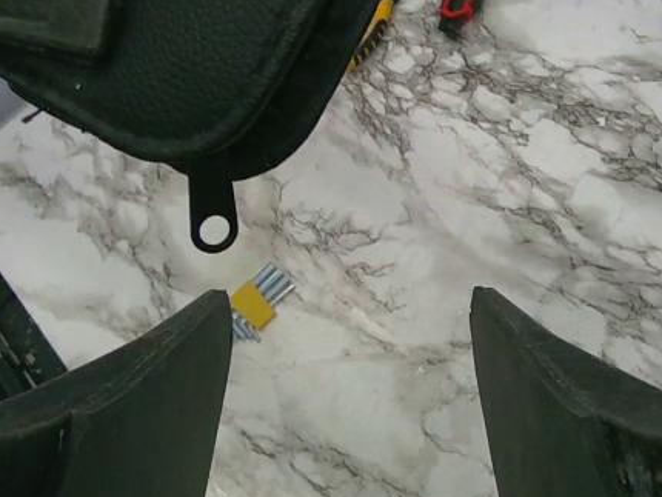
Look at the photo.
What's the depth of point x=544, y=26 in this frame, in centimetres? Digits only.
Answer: 48.0
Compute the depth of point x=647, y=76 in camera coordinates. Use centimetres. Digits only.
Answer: 43.2
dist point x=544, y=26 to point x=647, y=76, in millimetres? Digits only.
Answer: 95
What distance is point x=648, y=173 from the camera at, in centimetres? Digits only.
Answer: 39.9
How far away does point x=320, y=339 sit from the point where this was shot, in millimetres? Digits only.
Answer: 416
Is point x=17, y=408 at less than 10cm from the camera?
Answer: yes
